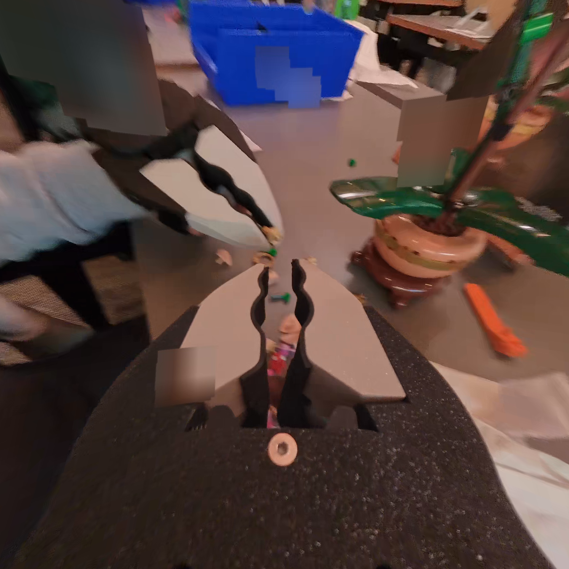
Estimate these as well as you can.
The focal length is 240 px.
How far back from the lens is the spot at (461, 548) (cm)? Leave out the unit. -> 3.8
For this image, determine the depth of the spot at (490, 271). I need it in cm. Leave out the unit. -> 25.7
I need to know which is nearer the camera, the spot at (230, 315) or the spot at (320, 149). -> spot at (230, 315)
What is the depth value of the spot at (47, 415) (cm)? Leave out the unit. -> 21.8
